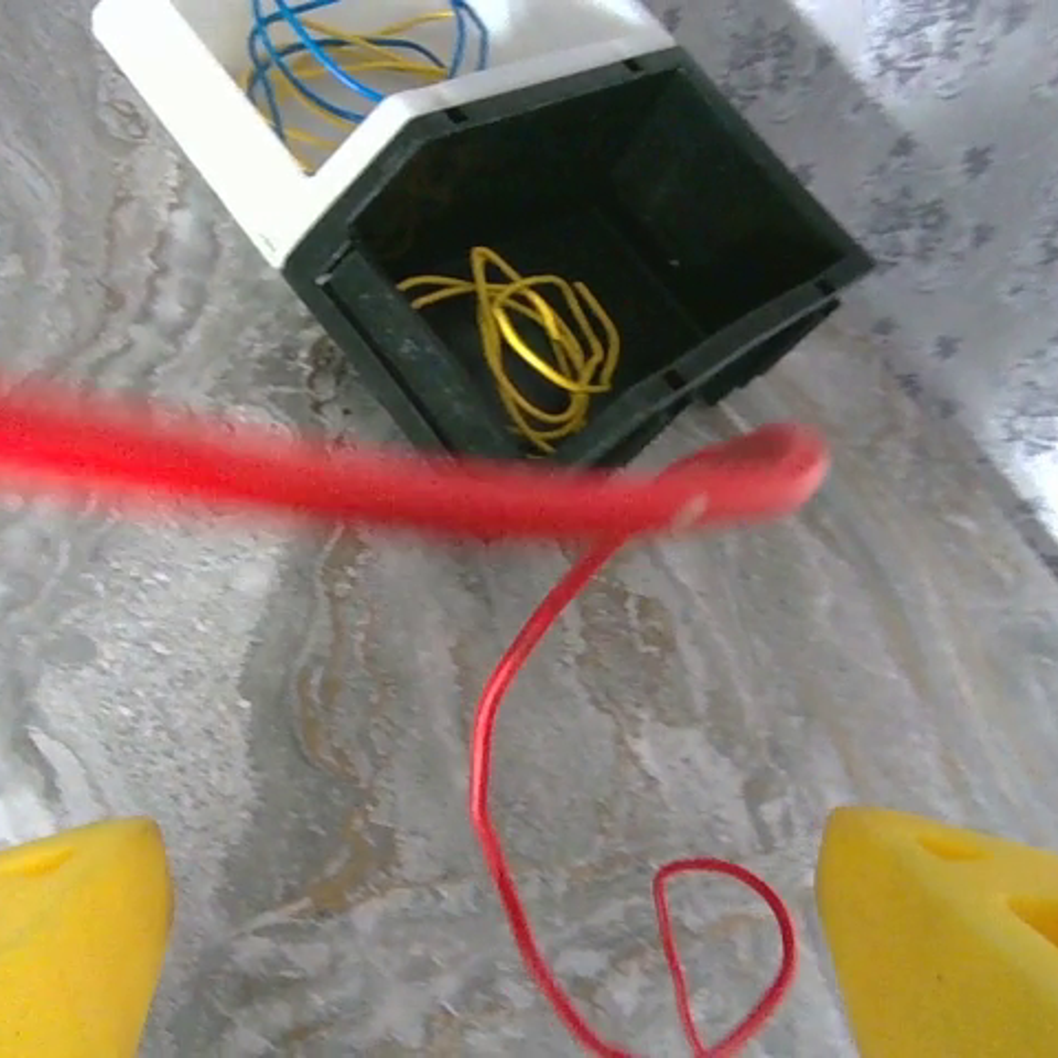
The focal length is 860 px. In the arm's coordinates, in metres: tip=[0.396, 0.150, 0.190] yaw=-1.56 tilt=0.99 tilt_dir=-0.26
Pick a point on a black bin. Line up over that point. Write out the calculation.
Black bin: pixel (704, 221)
Going straight down, the gripper lands at: (260, 940)
Offset right in the picture: about 0.145 m
Offset up in the picture: about 0.269 m
Picture right, in the arm's axes = (cos(yaw), sin(yaw)) = (cos(-1.56), sin(-1.56)) = (0.011, -1.000)
Picture up, in the arm's axes = (-sin(yaw), cos(yaw)) = (1.000, 0.011)
Move = offset right * picture right + offset up * picture up = 0.145 * (0.011, -1.000) + 0.269 * (1.000, 0.011) = (0.271, -0.142) m
Goal = tip + move = (0.396, 0.150) + (0.271, -0.142) = (0.667, 0.008) m
Distance to move = sqrt(0.271^2 + (-0.142)^2) = 0.306 m
Lined up to begin with (within 0.02 m)? 0.306 >= 0.02, so no
